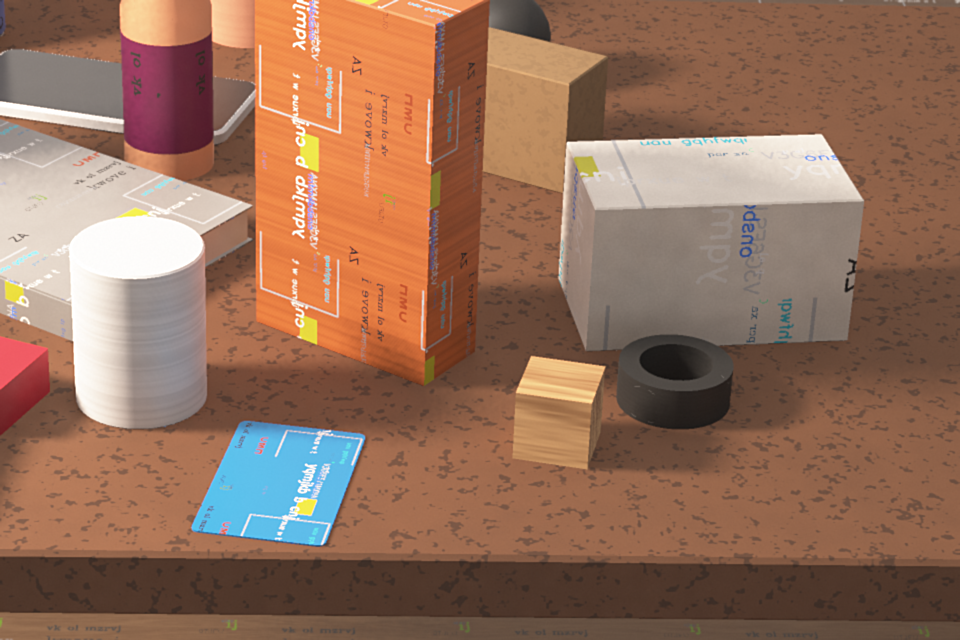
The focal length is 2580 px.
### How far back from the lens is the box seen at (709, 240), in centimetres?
114 cm or so.

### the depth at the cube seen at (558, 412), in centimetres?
That's 106 cm.

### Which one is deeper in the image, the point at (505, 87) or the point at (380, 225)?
The point at (505, 87) sits farther back.

